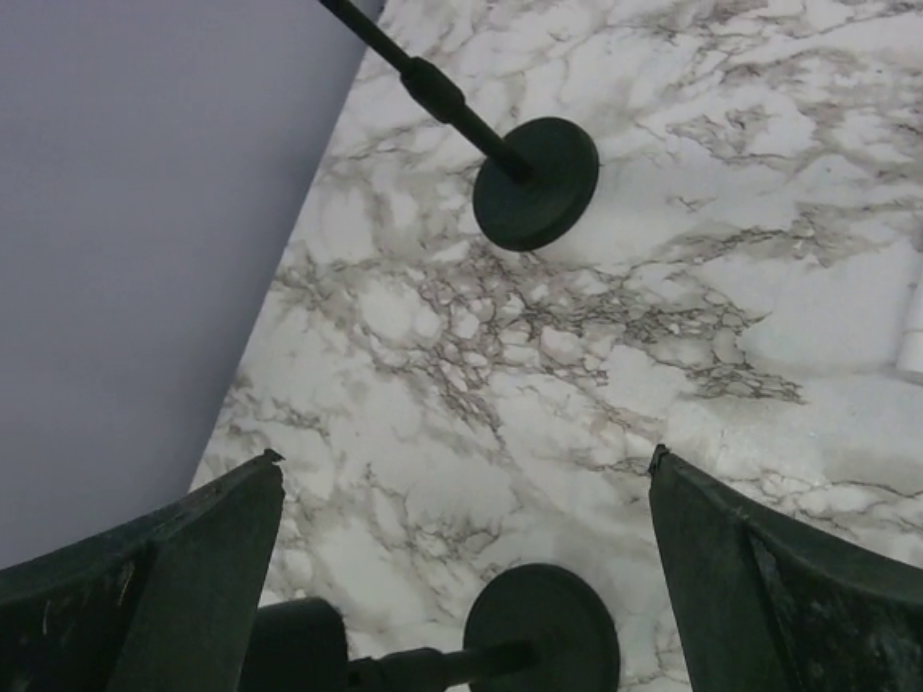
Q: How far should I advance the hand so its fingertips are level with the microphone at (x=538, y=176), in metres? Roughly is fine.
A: 0.35
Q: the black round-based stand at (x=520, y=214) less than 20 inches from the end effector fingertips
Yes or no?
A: yes
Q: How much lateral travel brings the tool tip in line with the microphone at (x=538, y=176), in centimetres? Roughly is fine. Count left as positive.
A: -5
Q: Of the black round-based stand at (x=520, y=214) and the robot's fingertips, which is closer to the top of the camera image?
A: the black round-based stand at (x=520, y=214)
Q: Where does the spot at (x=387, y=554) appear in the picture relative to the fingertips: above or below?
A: below
